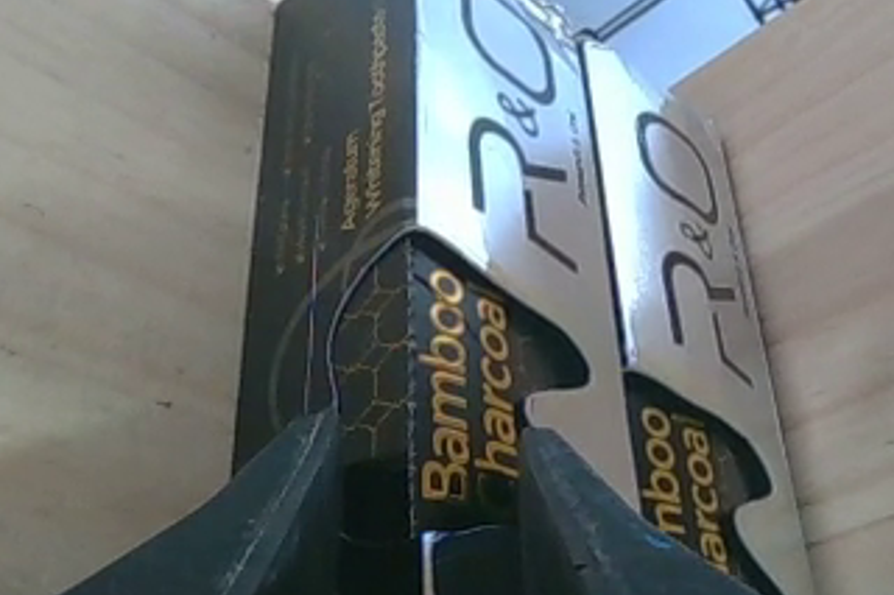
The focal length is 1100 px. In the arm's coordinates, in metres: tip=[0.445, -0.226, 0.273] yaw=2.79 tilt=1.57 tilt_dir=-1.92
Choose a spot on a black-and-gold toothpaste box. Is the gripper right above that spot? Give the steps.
Black-and-gold toothpaste box: at (406, 182)
Where the gripper would land: (426, 450)
Error right in the picture ≈ -0.012 m
Error up in the picture ≈ 0.038 m
Picture right, in the arm's axes = (cos(yaw), sin(yaw)) = (cos(2.79), sin(2.79)) = (-0.939, 0.344)
Picture up, in the arm's axes = (-sin(yaw), cos(yaw)) = (-0.344, -0.939)
Move = error right × picture right + error up × picture up = -0.012 × (-0.939, 0.344) + 0.038 × (-0.344, -0.939) = (-0.002, -0.040) m
New position = tip + move = (0.445, -0.226) + (-0.002, -0.040) = (0.443, -0.266) m
Distance to move = √((-0.002)² + (-0.040)²) = 0.040 m
Lined up (within 0.02 m)? 0.040 ≥ 0.02, so no
